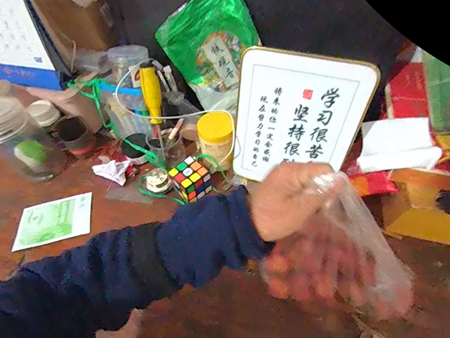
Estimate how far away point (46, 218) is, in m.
0.479
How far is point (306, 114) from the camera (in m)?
0.409
